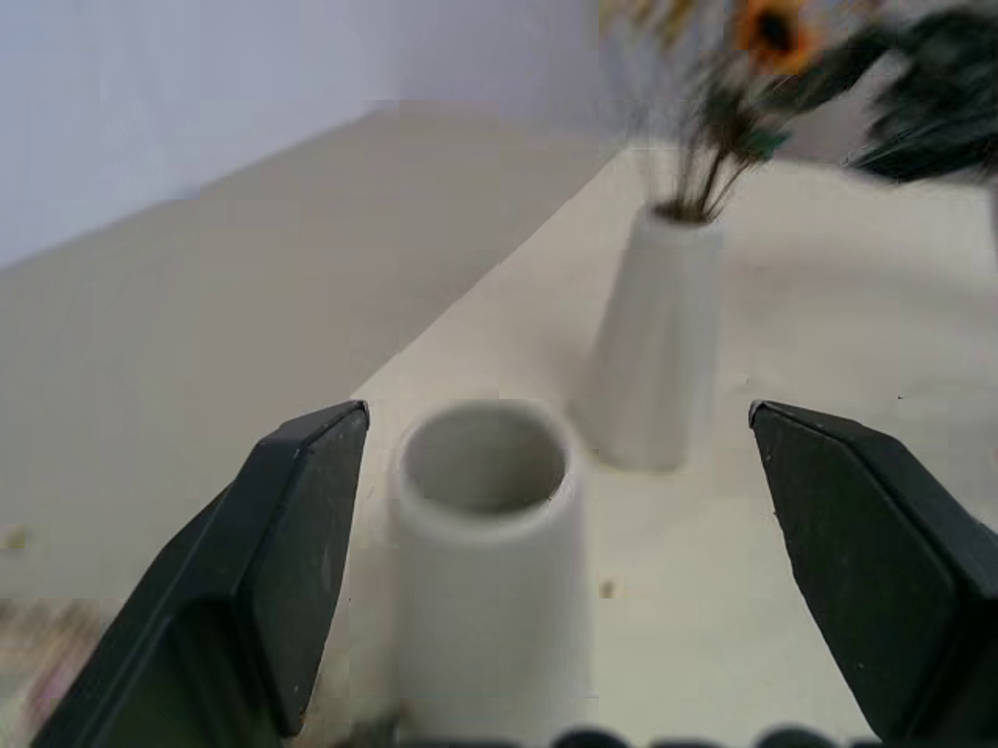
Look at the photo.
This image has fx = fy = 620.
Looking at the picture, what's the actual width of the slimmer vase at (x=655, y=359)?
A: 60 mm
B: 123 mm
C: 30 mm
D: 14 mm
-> A: 60 mm
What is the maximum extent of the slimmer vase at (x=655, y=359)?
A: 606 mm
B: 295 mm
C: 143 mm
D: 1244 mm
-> C: 143 mm
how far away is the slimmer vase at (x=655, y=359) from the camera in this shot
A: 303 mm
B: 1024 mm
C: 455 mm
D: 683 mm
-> A: 303 mm
